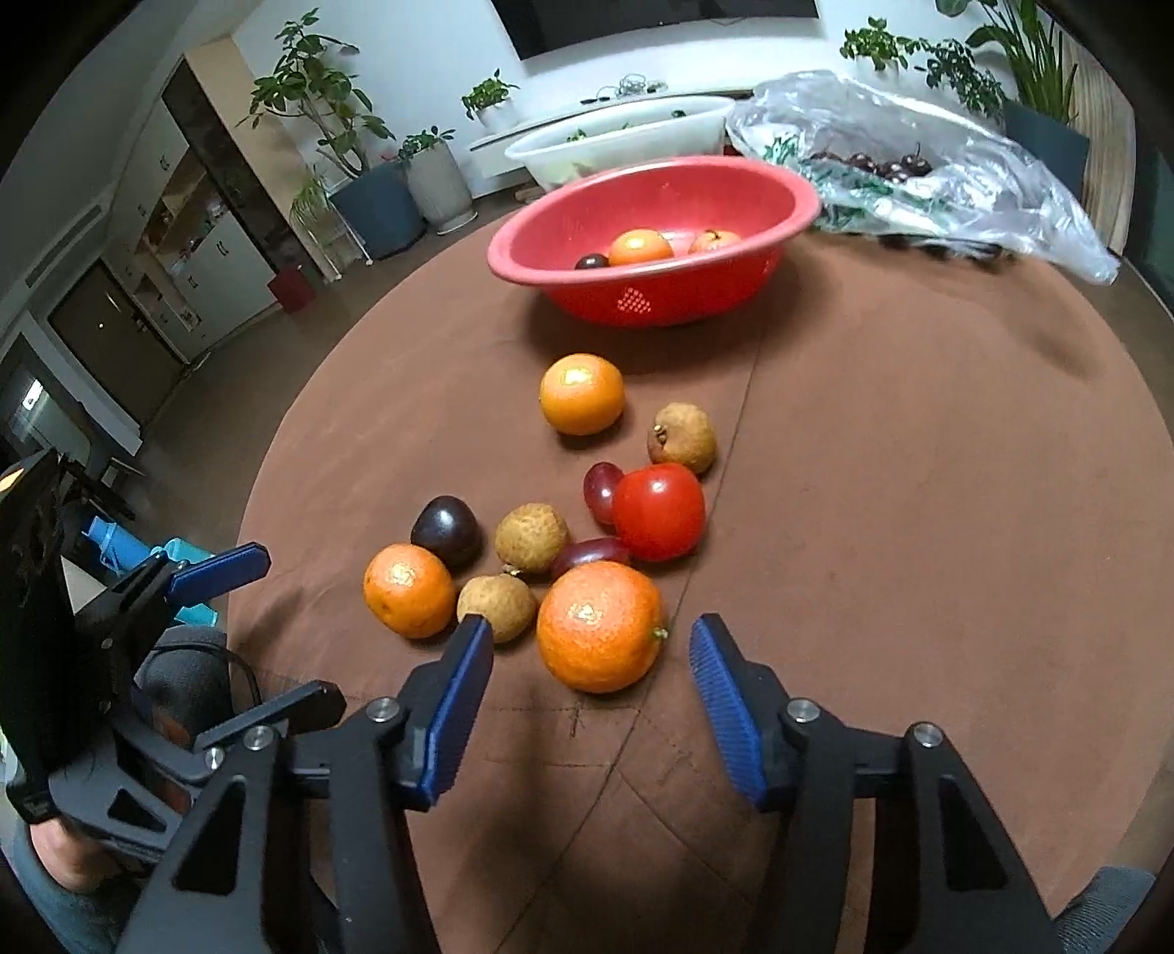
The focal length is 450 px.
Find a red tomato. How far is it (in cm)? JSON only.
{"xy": [658, 508], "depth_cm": 13.8}
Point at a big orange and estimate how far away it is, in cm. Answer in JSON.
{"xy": [601, 634], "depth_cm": 11.5}
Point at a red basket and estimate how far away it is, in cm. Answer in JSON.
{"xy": [756, 200], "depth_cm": 22.5}
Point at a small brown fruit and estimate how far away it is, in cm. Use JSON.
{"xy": [682, 435], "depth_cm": 15.7}
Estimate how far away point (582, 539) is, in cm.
17.3
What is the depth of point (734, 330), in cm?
21.2
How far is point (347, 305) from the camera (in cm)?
191.3
